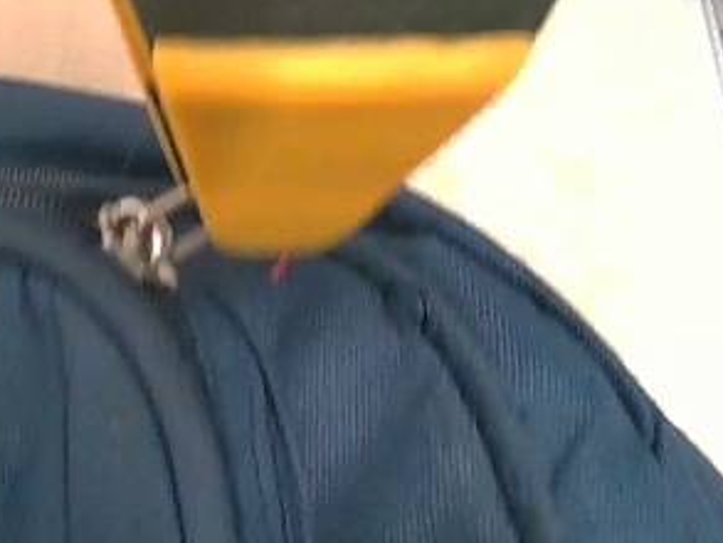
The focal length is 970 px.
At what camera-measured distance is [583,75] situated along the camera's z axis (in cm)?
28.8

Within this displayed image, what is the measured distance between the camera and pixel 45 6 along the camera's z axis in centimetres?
31.0

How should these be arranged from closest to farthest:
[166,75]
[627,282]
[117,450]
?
[166,75]
[117,450]
[627,282]

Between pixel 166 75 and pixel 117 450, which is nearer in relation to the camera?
pixel 166 75

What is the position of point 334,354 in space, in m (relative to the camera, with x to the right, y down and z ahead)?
(-0.004, 0.011, 0.127)

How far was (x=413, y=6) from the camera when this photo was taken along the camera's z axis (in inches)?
3.05

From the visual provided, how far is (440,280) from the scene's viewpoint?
0.448 ft

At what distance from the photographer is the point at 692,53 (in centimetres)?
28.8

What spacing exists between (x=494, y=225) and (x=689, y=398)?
6.5 centimetres

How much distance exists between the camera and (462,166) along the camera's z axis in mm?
280

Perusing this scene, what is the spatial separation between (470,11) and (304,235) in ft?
0.139

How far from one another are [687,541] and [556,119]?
162mm

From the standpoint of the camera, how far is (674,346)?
0.852 feet

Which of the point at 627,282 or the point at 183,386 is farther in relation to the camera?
the point at 627,282

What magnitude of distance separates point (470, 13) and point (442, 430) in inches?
2.40

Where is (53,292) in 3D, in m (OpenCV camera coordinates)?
(-0.042, 0.003, 0.126)

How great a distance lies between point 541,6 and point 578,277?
0.637 feet

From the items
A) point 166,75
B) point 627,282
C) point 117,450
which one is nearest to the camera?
point 166,75

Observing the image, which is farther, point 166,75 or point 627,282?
point 627,282

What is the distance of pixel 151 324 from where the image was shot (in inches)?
4.72

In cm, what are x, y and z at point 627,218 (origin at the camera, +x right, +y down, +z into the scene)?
(6.9, -1.4, 27.2)

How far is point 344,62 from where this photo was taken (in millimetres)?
79

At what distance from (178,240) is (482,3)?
0.203ft
